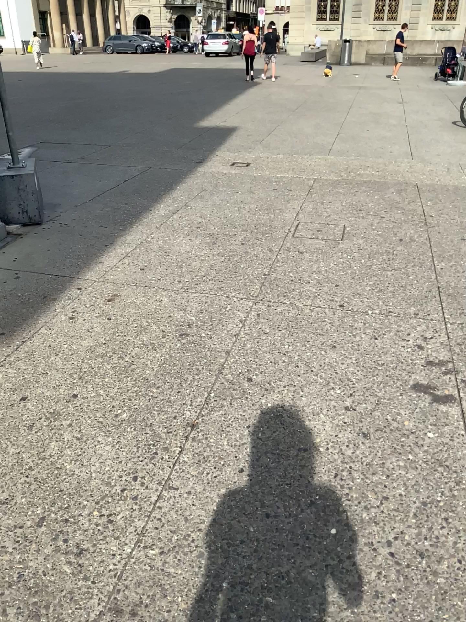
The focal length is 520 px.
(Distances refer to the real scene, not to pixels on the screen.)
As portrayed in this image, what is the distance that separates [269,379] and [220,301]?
841 mm

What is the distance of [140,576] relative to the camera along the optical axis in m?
1.61

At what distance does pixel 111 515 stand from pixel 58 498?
221 millimetres

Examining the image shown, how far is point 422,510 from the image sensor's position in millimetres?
1814

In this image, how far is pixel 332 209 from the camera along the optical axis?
478 cm

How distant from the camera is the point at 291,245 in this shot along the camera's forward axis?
404cm

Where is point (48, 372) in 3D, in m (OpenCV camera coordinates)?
(-0.91, 0.34, 2.57)

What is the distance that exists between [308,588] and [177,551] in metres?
0.43

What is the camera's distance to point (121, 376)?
253 cm

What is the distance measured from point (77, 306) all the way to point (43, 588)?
1852mm

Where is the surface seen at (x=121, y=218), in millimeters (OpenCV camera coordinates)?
(-986, -761, 4590)

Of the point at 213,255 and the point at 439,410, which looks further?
the point at 213,255

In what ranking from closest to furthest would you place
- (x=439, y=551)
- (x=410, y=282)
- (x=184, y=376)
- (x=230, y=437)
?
(x=439, y=551) → (x=230, y=437) → (x=184, y=376) → (x=410, y=282)

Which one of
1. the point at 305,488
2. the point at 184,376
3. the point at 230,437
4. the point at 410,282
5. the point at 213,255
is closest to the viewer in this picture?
the point at 305,488

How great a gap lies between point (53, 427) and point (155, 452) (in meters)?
0.48

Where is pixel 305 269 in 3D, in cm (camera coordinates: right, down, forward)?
(52, -24, 363)

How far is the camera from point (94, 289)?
3387 millimetres

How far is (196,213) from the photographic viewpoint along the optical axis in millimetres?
4691

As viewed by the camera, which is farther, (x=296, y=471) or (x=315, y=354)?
(x=315, y=354)

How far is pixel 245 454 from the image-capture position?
2076mm

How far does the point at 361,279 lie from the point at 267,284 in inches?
25.5

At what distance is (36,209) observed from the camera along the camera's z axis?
14.6 ft

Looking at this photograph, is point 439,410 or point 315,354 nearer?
point 439,410
